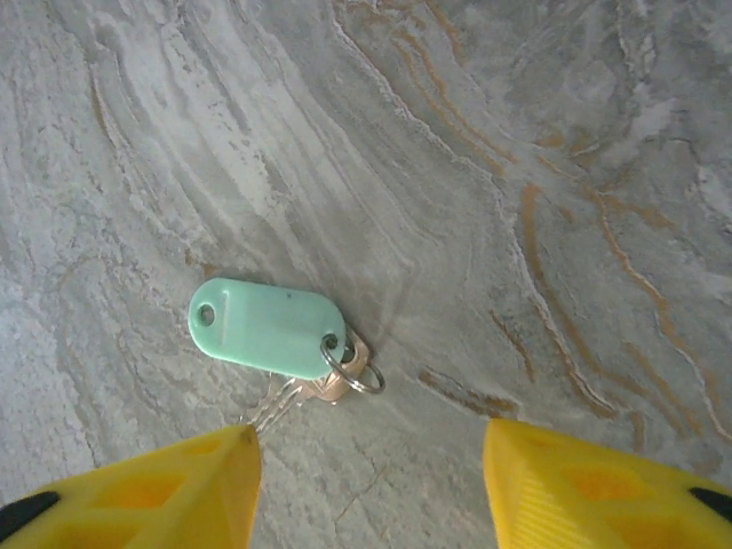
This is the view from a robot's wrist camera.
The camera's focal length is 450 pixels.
In this picture, how far from the camera is the mint-green key tag at (x=265, y=327)?
a: 5 inches
b: 16 inches
c: 9 inches
a: 5 inches
is the surface at (x=223, y=285) more distant from the lens than the surface at (x=676, y=134)
a: Yes
b: No
a: Yes
What depth would a depth sensor at the camera report for the surface at (x=352, y=254)?
a: 1 inch
b: 2 inches
c: 3 inches
d: 4 inches
d: 4 inches
What depth would a depth sensor at the camera report for the surface at (x=264, y=116)?
a: 5 inches
b: 7 inches
a: 5 inches
the depth at the surface at (x=90, y=165)?
a: 3 inches
b: 5 inches
b: 5 inches
Report the depth value at the surface at (x=181, y=184). Roughly is fine.
5 inches.
What distance is the surface at (x=215, y=395) from the camera at? Roughly is fine.
5 inches.
Checking: how far is the mint-green key tag at (x=265, y=327) from the surface at (x=676, y=134)?
a: 2 inches
b: 4 inches
b: 4 inches
